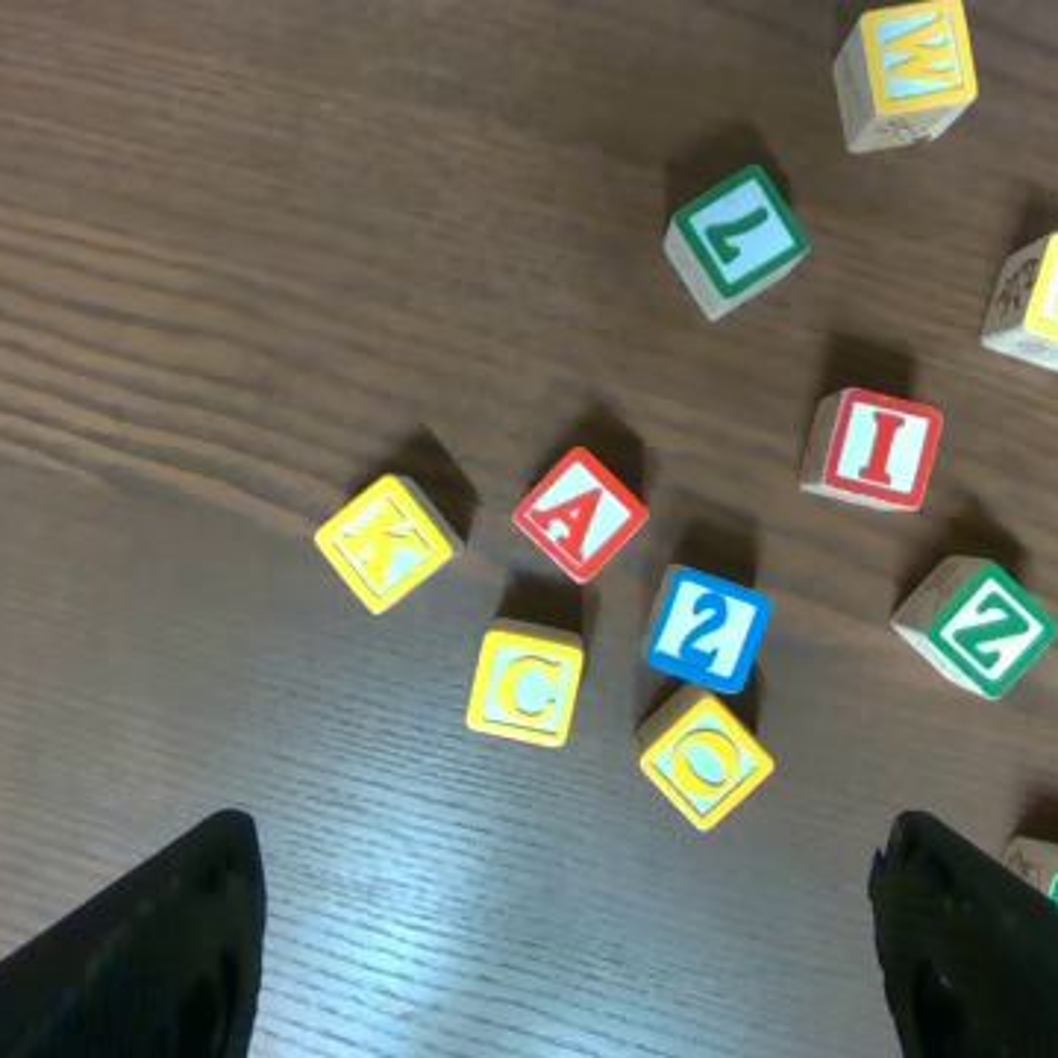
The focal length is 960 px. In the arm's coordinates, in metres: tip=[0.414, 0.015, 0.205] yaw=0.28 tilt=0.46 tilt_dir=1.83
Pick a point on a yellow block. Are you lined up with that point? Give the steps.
Yellow block: at (527, 686)
Spot straight below the gripper: (551, 651)
Error right in the picture ≈ -0.007 m
Error up in the picture ≈ -0.009 m
Picture right, in the arm's axes = (cos(yaw), sin(yaw)) = (cos(0.28), sin(0.28)) = (0.961, 0.276)
Picture up, in the arm's axes = (-sin(yaw), cos(yaw)) = (-0.276, 0.961)
Move = error right × picture right + error up × picture up = -0.007 × (0.961, 0.276) + (-0.009) × (-0.276, 0.961) = (-0.004, -0.011) m
Goal = tip + move = (0.414, 0.015) + (-0.004, -0.011) = (0.410, 0.004) m
Distance to move = √((-0.004)² + (-0.011)²) = 0.012 m
Lined up (within 0.02 m)? 0.012 < 0.02, so yes
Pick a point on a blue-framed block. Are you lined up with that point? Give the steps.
Blue-framed block: at (689, 662)
Spot straight below the gripper: (551, 651)
Error right in the picture ≈ 0.040 m
Error up in the picture ≈ -0.002 m
Picture right, in the arm's axes = (cos(yaw), sin(yaw)) = (cos(0.28), sin(0.28)) = (0.961, 0.276)
Picture up, in the arm's axes = (-sin(yaw), cos(yaw)) = (-0.276, 0.961)
Move = error right × picture right + error up × picture up = 0.040 × (0.961, 0.276) + (-0.002) × (-0.276, 0.961) = (0.039, 0.009) m
Goal = tip + move = (0.414, 0.015) + (0.039, 0.009) = (0.453, 0.024) m
Distance to move = √(0.039² + 0.009²) = 0.040 m
Lined up (within 0.02 m)? 0.040 ≥ 0.02, so no
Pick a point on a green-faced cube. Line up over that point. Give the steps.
Green-faced cube: at (736, 245)
Spot straight below the gripper: (551, 651)
Error right in the picture ≈ 0.051 m
Error up in the picture ≈ 0.117 m
Picture right, in the arm's axes = (cos(yaw), sin(yaw)) = (cos(0.28), sin(0.28)) = (0.961, 0.276)
Picture up, in the arm's axes = (-sin(yaw), cos(yaw)) = (-0.276, 0.961)
Move = error right × picture right + error up × picture up = 0.051 × (0.961, 0.276) + 0.117 × (-0.276, 0.961) = (0.017, 0.127) m
Goal = tip + move = (0.414, 0.015) + (0.017, 0.127) = (0.431, 0.142) m
Distance to move = √(0.017² + 0.127²) = 0.128 m
Already lined up (within 0.02 m)? 0.128 ≥ 0.02, so no
